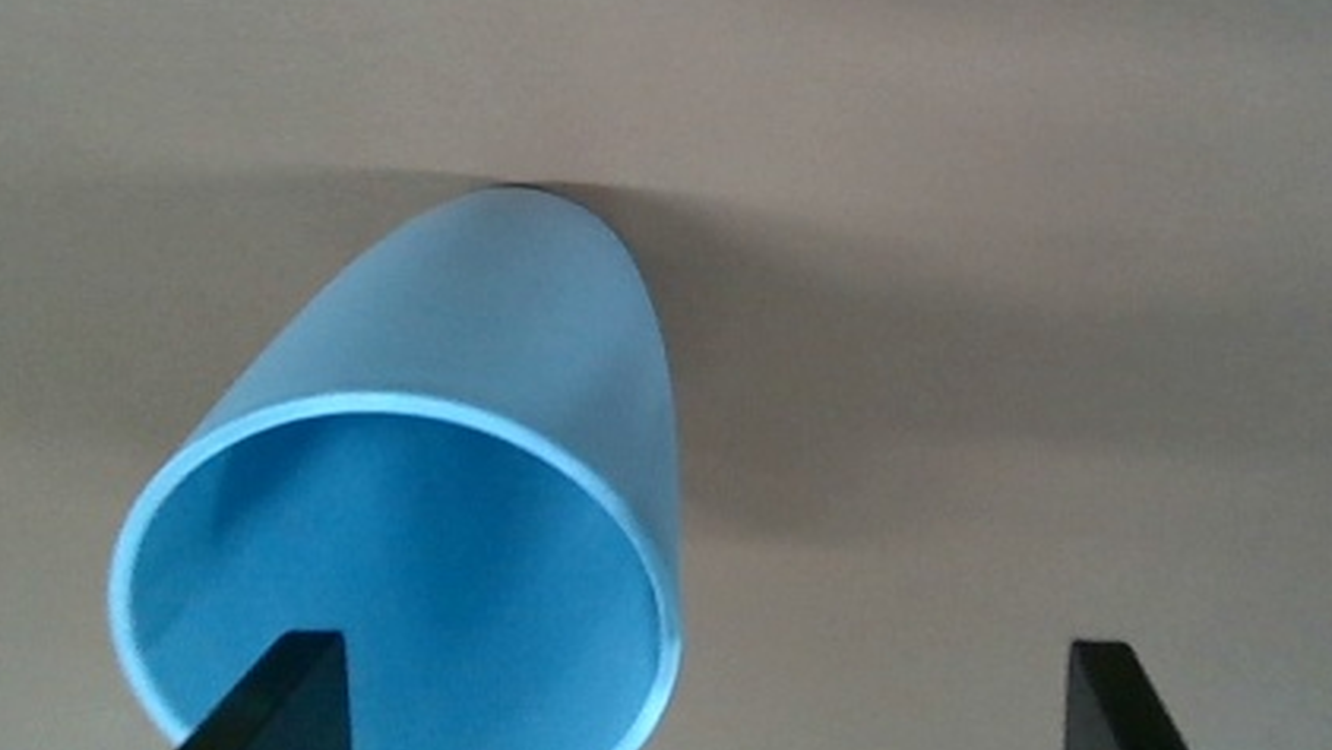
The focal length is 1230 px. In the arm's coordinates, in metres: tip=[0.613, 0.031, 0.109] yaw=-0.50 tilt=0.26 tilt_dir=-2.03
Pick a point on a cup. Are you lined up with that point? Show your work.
Cup: at (460, 469)
Spot straight below the gripper: (738, 305)
Error right in the image ~ -0.057 m
Error up in the image ~ -0.023 m
Image right, in the arm's axes = (cos(yaw), sin(yaw)) = (cos(-0.50), sin(-0.50)) = (0.878, -0.479)
Image up, in the arm's axes = (-sin(yaw), cos(yaw)) = (0.479, 0.878)
Move = error right * image right + error up * image up = -0.057 * (0.878, -0.479) + (-0.023) * (0.479, 0.878) = (-0.061, 0.007) m
Target = tip + move = (0.613, 0.031) + (-0.061, 0.007) = (0.552, 0.038) m
Length of the move = sqrt((-0.061)**2 + 0.007**2) = 0.061 m
Lined up (within 0.02 m)? 0.061 >= 0.02, so no
